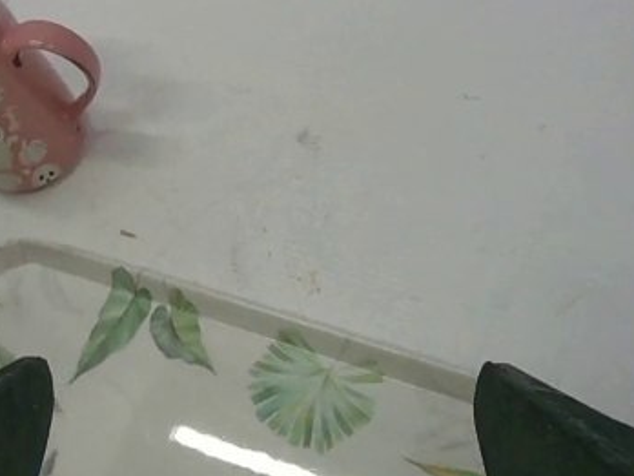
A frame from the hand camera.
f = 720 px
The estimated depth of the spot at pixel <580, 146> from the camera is 425 mm.
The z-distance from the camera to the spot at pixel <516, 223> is 411 mm.
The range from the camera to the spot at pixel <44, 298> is 440 mm.
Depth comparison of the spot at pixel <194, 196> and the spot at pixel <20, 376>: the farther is the spot at pixel <194, 196>.
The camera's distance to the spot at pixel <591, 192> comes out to 412 mm.
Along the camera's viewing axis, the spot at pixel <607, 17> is 460 mm out.
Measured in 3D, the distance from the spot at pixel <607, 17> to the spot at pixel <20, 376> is 436 mm.
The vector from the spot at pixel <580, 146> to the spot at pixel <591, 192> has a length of 30 mm.
